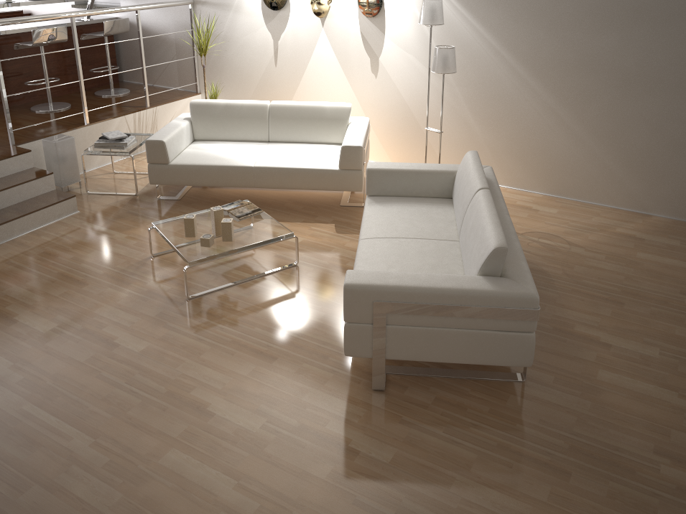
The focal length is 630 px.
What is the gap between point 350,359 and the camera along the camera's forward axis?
3.44m

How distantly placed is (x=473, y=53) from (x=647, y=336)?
2.78m

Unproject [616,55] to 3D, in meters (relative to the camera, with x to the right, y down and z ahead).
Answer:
(2.12, -1.54, 4.67)

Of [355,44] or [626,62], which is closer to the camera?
[626,62]

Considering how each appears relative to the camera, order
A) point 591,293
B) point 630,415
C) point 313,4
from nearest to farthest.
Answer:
point 630,415 → point 591,293 → point 313,4

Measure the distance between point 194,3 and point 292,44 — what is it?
1.35m

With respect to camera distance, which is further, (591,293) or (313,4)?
(313,4)

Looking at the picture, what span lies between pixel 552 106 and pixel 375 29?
1.76m

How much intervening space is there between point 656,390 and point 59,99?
6323mm

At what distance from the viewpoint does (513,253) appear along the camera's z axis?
3.24m

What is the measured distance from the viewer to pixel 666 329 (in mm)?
3669

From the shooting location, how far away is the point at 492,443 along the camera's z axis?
2920mm

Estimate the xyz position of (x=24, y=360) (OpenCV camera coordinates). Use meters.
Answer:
(-1.68, 0.53, 3.45)

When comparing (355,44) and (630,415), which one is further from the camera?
(355,44)

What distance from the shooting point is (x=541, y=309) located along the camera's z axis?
3.85m

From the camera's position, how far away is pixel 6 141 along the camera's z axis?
17.7ft

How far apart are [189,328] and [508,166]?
319 centimetres

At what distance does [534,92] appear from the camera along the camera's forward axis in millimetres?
5116

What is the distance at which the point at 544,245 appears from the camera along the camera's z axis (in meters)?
4.59

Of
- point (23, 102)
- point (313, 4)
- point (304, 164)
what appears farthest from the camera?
point (23, 102)

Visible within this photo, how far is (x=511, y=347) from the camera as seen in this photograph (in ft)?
9.92

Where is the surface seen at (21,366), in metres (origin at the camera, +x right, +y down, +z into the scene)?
(-1.66, 0.56, 3.40)

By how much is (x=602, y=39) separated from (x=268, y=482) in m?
3.97
